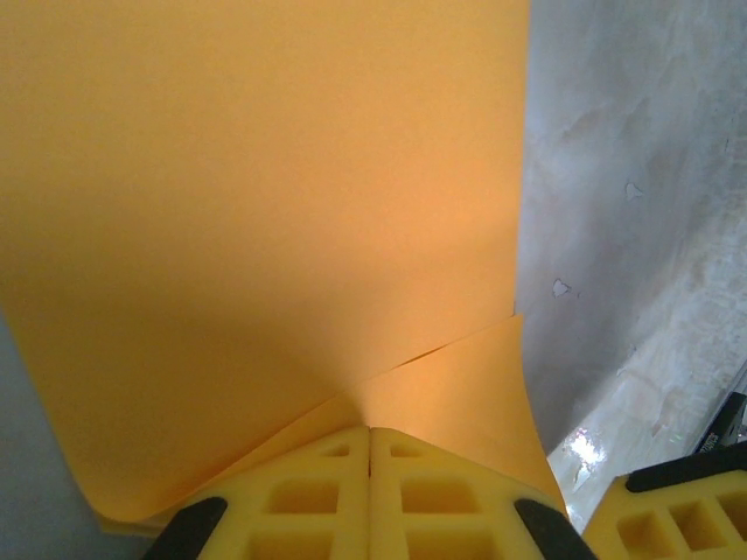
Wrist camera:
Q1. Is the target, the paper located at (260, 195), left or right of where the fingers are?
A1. left

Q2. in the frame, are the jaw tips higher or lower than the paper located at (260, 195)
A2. lower

